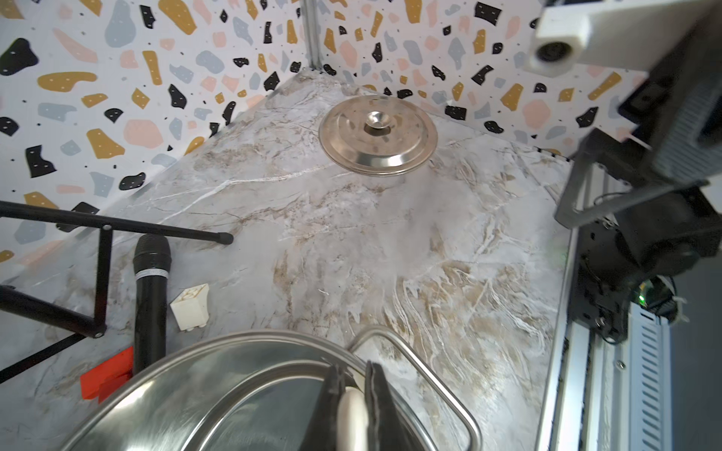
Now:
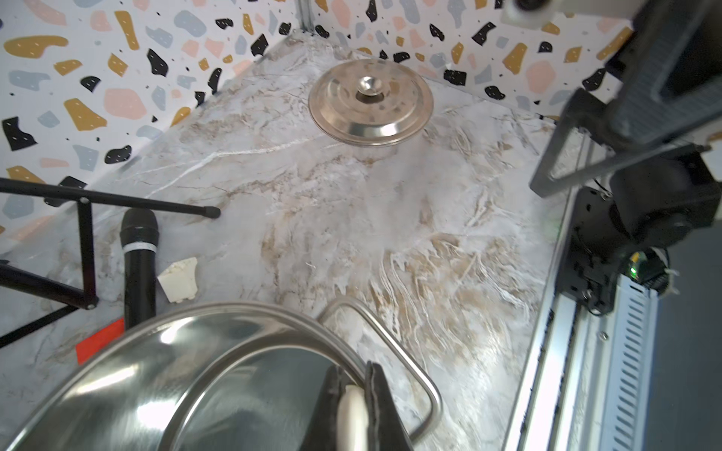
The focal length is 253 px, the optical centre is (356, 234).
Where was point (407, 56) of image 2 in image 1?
[410, 93]
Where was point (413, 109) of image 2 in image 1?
[419, 141]
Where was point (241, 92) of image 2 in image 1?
[254, 123]
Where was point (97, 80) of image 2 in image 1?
[120, 112]
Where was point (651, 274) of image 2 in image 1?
[657, 300]
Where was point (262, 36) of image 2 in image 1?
[274, 73]
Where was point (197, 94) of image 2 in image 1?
[212, 124]
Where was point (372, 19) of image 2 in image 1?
[378, 60]
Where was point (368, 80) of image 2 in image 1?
[376, 114]
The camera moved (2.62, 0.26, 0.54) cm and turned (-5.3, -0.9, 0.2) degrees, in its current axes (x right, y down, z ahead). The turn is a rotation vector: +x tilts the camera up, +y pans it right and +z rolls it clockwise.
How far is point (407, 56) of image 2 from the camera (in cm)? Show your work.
Match in image 1: (410, 93)
Lens distortion: small, but non-square pixels can throw off triangulation
Depth by eye ≈ 64.3 cm
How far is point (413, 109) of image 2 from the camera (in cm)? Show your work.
Match in image 1: (419, 141)
Lens distortion: small, but non-square pixels can throw off triangulation
Depth by eye ≈ 52.0 cm
